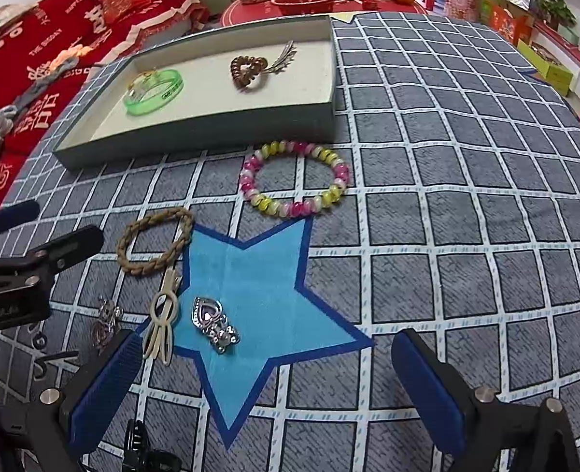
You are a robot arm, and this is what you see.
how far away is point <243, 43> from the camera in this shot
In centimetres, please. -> 32.5 cm
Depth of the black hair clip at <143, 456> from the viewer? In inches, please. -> 4.1 in
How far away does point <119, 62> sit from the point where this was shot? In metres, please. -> 0.440 m
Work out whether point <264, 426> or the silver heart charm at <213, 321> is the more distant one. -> the silver heart charm at <213, 321>
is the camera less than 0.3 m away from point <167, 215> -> yes
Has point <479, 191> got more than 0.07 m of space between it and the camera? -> yes
